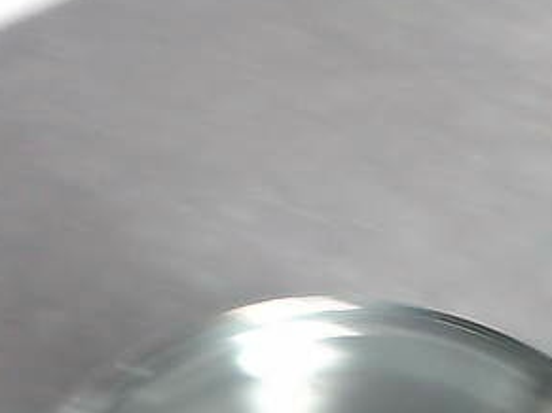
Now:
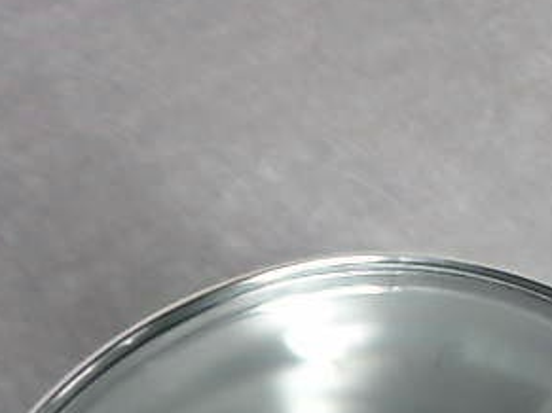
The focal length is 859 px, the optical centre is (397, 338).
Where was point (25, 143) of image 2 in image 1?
[6, 188]
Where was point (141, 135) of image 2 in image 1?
[116, 180]
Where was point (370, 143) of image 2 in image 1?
[331, 185]
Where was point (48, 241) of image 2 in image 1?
[29, 280]
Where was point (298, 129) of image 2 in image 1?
[263, 174]
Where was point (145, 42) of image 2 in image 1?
[118, 94]
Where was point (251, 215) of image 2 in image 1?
[220, 253]
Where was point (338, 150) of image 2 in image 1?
[301, 192]
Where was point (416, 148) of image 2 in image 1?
[373, 190]
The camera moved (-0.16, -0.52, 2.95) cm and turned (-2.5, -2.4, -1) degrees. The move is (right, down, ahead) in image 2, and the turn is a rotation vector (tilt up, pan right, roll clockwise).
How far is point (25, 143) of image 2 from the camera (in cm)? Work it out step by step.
Match in image 1: (6, 188)
Lens distortion: small
Corrected for the turn = (6, 188) rotated by (2.5, 2.4, 1) degrees = (48, 146)
Shift in x = 48 − 25 = 23 px
Pixels from centre = 48 − 397 = -349 px
Depth = (focal length × move right − pixels from centre × move ahead) ÷ shift = (859 × (-0.16) − (-349) × 2.95) ÷ 23 = (-137.44 − (-1029.55)) ÷ 23 = 892.11 ÷ 23 = 38.8 cm
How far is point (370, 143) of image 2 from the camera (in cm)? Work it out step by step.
Match in image 1: (331, 185)
Lens distortion: small
Corrected for the turn = (331, 185) rotated by (2.5, 2.4, 1) degrees = (370, 146)
Shift in y = 146 − 143 = 3 px, too small to triangulate
Depth ≈ 40.1 cm
